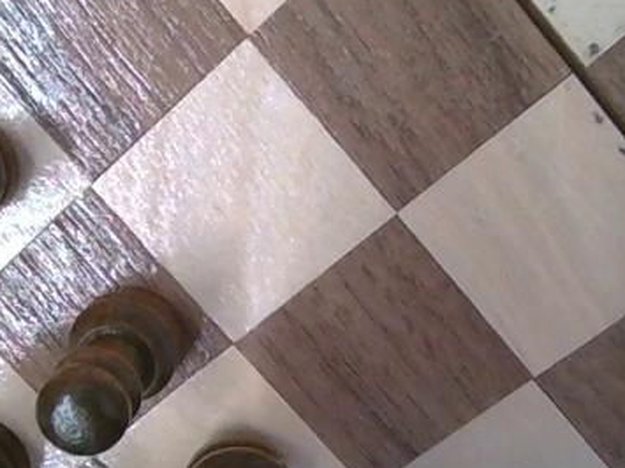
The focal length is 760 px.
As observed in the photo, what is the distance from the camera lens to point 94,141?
104 mm

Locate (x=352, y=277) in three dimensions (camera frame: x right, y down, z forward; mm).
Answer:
(5, 6, 106)

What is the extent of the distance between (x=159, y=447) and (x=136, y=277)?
28 mm

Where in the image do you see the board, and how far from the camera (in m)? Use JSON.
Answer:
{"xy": [245, 194], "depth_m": 0.104}

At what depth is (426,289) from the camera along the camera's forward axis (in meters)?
0.11

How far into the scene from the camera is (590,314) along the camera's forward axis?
10.6cm

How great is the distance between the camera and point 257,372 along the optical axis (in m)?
0.11

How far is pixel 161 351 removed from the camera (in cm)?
10.2

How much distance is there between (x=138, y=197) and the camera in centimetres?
10.5

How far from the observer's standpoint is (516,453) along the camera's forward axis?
111 millimetres

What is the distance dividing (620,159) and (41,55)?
78 mm

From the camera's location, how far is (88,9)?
10.0 centimetres

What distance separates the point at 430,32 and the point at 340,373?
4.8cm

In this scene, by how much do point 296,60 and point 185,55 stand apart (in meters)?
0.01

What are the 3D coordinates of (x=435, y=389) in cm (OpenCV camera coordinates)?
(1.7, 2.2, 11.0)
